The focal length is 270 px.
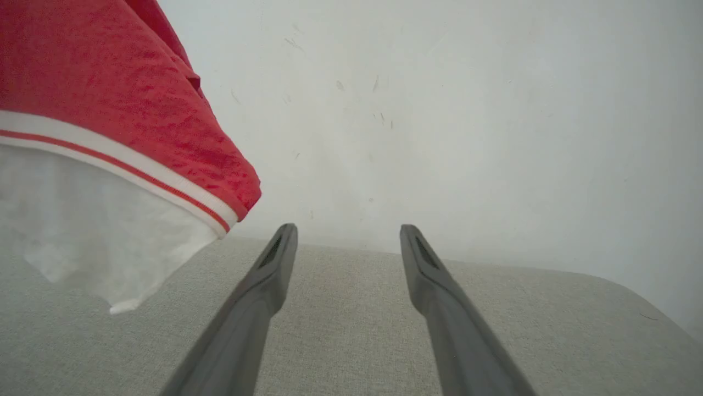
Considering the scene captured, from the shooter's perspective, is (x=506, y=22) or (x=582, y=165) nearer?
(x=506, y=22)

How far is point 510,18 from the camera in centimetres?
40.2

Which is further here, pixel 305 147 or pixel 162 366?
pixel 305 147

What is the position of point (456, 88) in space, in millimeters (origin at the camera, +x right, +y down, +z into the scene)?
(181, -180, 449)

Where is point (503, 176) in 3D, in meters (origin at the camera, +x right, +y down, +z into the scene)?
(0.285, -0.037, 0.494)

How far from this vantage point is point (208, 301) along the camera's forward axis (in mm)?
301

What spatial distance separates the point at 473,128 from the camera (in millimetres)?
470

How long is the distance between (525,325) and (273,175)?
478 millimetres

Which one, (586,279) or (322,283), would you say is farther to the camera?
(586,279)

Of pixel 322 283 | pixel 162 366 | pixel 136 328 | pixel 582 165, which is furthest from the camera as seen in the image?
pixel 582 165

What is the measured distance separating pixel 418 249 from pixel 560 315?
352 mm

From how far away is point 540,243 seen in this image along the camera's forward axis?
0.54m

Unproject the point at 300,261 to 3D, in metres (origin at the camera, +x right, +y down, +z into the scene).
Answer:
(-0.072, 0.096, 0.402)

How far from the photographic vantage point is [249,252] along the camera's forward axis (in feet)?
1.36

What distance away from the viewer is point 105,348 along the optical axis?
0.773 feet

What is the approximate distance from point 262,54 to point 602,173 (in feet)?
2.09

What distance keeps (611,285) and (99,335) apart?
0.66 m

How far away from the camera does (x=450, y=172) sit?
19.91 inches

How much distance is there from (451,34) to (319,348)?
47.2 cm

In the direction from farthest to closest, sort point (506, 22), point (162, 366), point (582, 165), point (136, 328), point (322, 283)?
point (582, 165), point (506, 22), point (322, 283), point (136, 328), point (162, 366)

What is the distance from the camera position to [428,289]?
0.08 m

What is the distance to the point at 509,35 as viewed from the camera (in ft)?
1.34

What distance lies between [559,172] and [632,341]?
286 mm
